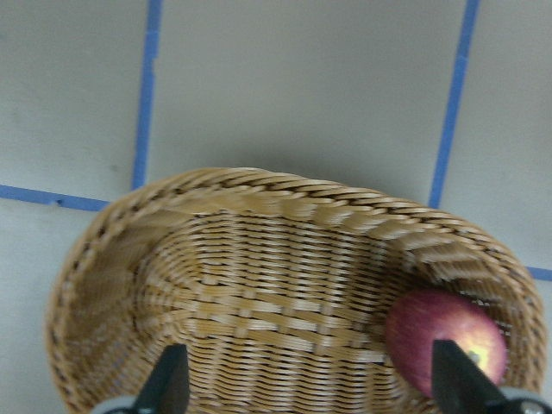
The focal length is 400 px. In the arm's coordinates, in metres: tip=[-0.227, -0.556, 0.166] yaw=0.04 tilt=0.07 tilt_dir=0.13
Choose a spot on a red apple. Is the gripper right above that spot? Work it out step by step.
Red apple: at (426, 315)
Spot straight below the gripper: (280, 260)
Error right in the image ≈ 0.098 m
Error up in the image ≈ -0.032 m
Image right, in the arm's axes = (cos(yaw), sin(yaw)) = (cos(0.04), sin(0.04)) = (0.999, 0.040)
Image up, in the arm's axes = (-sin(yaw), cos(yaw)) = (-0.040, 0.999)
Move = error right × image right + error up × image up = 0.098 × (0.999, 0.040) + (-0.032) × (-0.040, 0.999) = (0.099, -0.028) m
New position = tip + move = (-0.227, -0.556) + (0.099, -0.028) = (-0.128, -0.584) m
Length of the move = √(0.099² + (-0.028)²) = 0.103 m
Lined up (within 0.02 m)? 0.103 ≥ 0.02, so no
